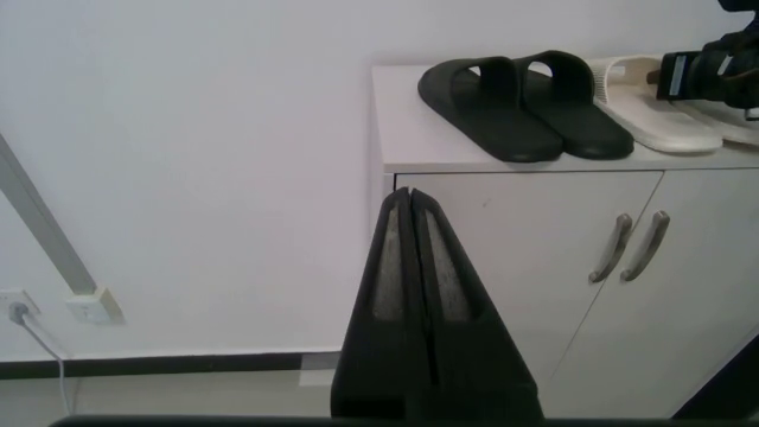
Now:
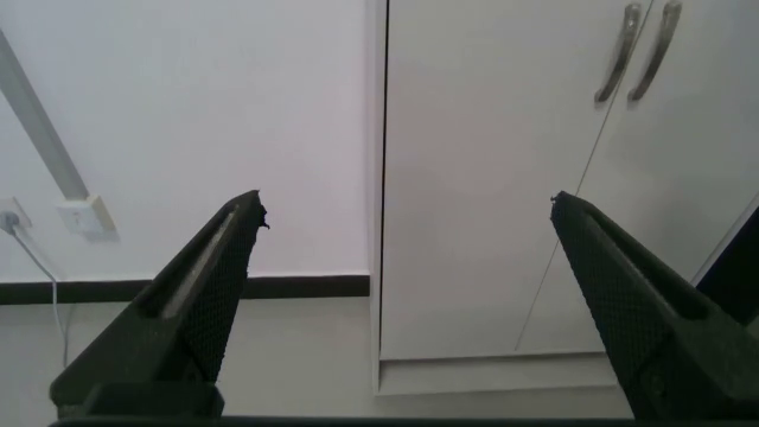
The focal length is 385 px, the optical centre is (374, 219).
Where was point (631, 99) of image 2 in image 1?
[624, 279]
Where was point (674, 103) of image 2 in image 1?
[663, 280]
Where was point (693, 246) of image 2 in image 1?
[680, 374]
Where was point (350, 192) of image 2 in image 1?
[351, 285]
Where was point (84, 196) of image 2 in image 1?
[92, 289]
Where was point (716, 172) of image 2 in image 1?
[703, 324]
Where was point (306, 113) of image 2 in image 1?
[309, 221]
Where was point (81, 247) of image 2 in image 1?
[88, 330]
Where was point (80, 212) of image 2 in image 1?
[88, 306]
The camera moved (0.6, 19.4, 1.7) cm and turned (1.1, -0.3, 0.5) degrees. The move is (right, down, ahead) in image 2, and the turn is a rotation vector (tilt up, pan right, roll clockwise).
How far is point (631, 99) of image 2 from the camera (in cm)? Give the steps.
Match in image 1: (624, 279)
Lens distortion: small
Corrected for the turn = (624, 279) rotated by (-1.1, 0.3, -0.5) degrees = (628, 285)
Parallax in y = 285 - 99 = 186 px
Pixels from centre = 285 - 219 = 66 px
Depth = (focal length * move down - pixels from centre * move ahead) / parallax = (385 * 19.4 - 66 * 1.7) / 186 = (7469 - 112.2) / 186 = 7356.8 / 186 = 39.6 cm
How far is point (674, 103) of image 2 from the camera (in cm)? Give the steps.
Match in image 1: (663, 280)
Lens distortion: too large to triangulate
Depth ~ 39.5 cm
